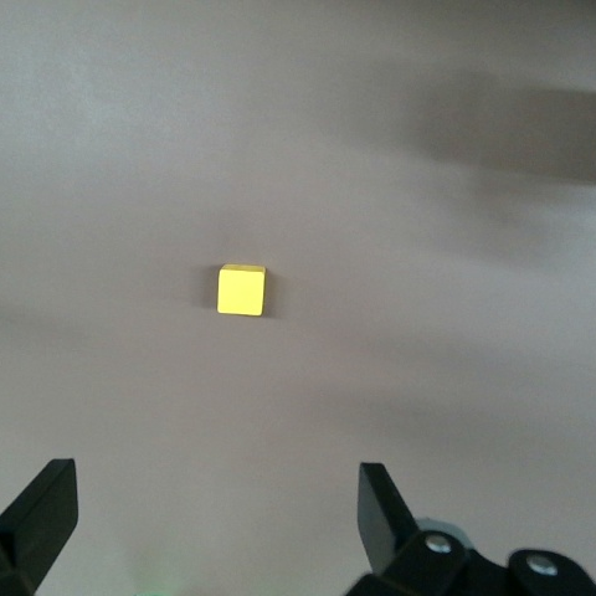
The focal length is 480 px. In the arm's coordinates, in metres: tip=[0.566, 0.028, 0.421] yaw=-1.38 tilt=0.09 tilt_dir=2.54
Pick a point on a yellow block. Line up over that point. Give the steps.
Yellow block: pixel (241, 282)
Going straight down, the gripper lands at: (261, 294)
Error right in the image ≈ -0.022 m
Error up in the image ≈ 0.013 m
Image right, in the arm's axes = (cos(yaw), sin(yaw)) = (cos(-1.38), sin(-1.38)) = (0.190, -0.982)
Image up, in the arm's axes = (-sin(yaw), cos(yaw)) = (0.982, 0.190)
Move = error right × image right + error up × image up = -0.022 × (0.190, -0.982) + 0.013 × (0.982, 0.190) = (0.009, 0.024) m
Target = tip + move = (0.566, 0.028) + (0.009, 0.024) = (0.575, 0.052) m
Distance to move = √(0.009² + 0.024²) = 0.026 m
Lined up before moving (within 0.02 m)? 0.026 ≥ 0.02, so no
